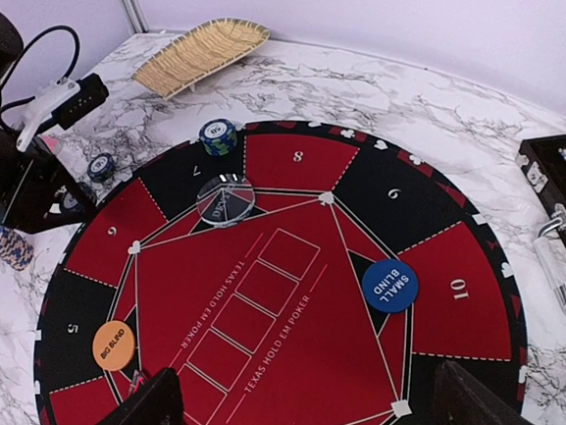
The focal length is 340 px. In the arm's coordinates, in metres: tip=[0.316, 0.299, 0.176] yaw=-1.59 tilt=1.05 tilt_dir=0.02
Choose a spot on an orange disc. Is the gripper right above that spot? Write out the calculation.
Orange disc: at (114, 341)
Where the gripper would land: (326, 405)
Gap right in the image: about -0.191 m
Gap up in the image: about 0.045 m
Image right, in the arm's axes = (cos(yaw), sin(yaw)) = (cos(-1.59), sin(-1.59)) = (-0.019, -1.000)
Image up, in the arm's axes = (-sin(yaw), cos(yaw)) = (1.000, -0.019)
Move = gap right * image right + gap up * image up = -0.191 * (-0.019, -1.000) + 0.045 * (1.000, -0.019) = (0.049, 0.190) m
Target = tip + move = (0.316, 0.299) + (0.049, 0.190) = (0.365, 0.489) m
Length of the move = sqrt(0.049^2 + 0.190^2) = 0.196 m
Lined up (within 0.02 m)? 0.196 >= 0.02, so no
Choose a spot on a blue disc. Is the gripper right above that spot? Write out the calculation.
Blue disc: at (390, 285)
Where the gripper would land: (326, 405)
Gap right in the image: about 0.058 m
Gap up in the image: about 0.095 m
Image right, in the arm's axes = (cos(yaw), sin(yaw)) = (cos(-1.59), sin(-1.59)) = (-0.019, -1.000)
Image up, in the arm's axes = (-sin(yaw), cos(yaw)) = (1.000, -0.019)
Move = gap right * image right + gap up * image up = 0.058 * (-0.019, -1.000) + 0.095 * (1.000, -0.019) = (0.094, -0.060) m
Target = tip + move = (0.316, 0.299) + (0.094, -0.060) = (0.410, 0.239) m
Length of the move = sqrt(0.094^2 + (-0.060)^2) = 0.112 m
Lined up (within 0.02 m)? 0.112 >= 0.02, so no
